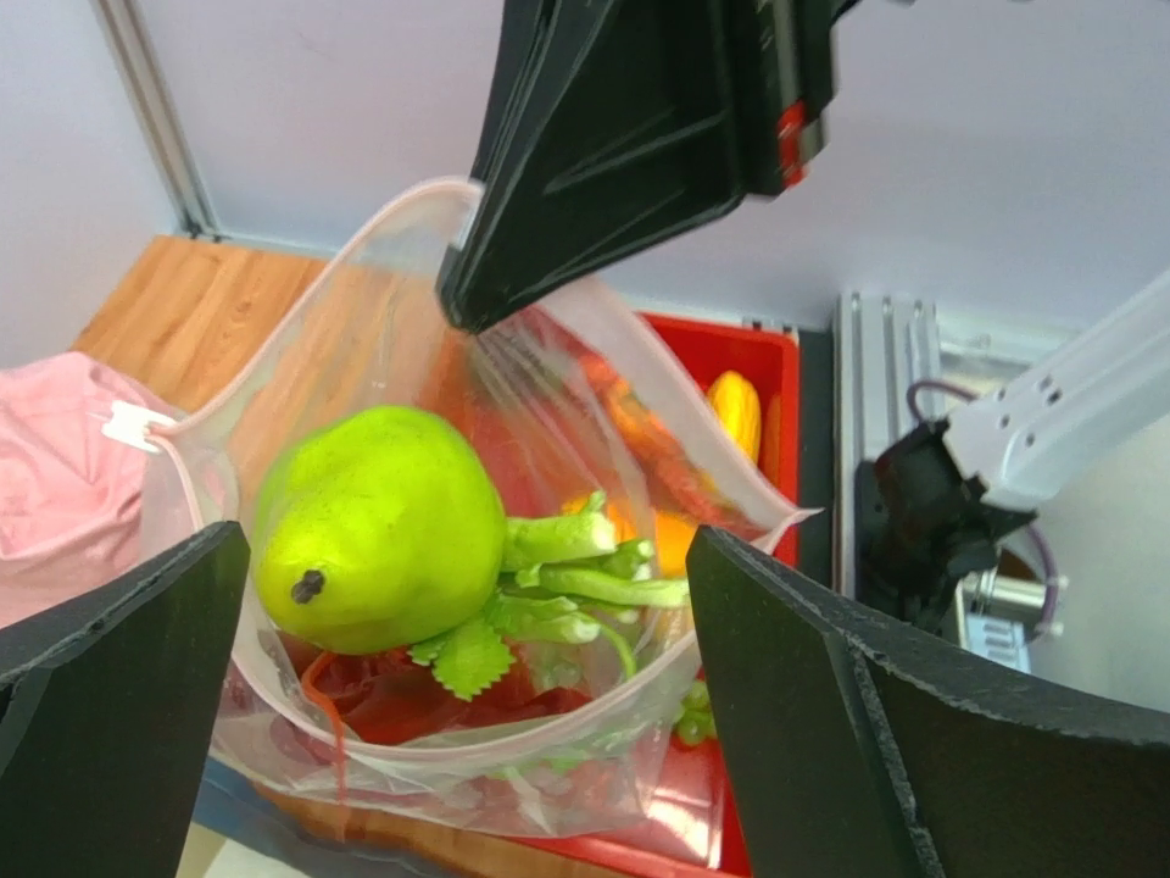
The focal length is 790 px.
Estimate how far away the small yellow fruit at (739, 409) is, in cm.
66.8
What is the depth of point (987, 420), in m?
0.48
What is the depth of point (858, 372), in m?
0.74
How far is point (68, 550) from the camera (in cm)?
52.9
